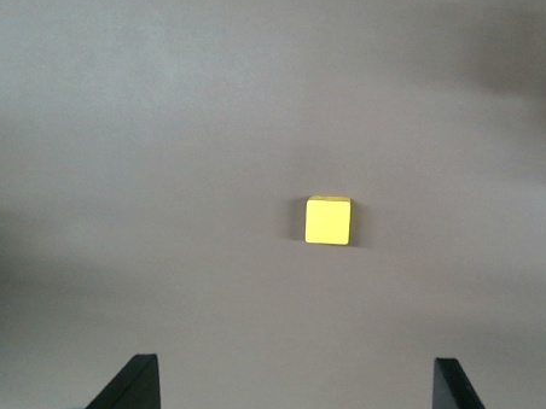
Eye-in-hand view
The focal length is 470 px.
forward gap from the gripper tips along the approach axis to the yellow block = 37 centimeters.
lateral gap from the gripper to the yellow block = 1 centimeter right.
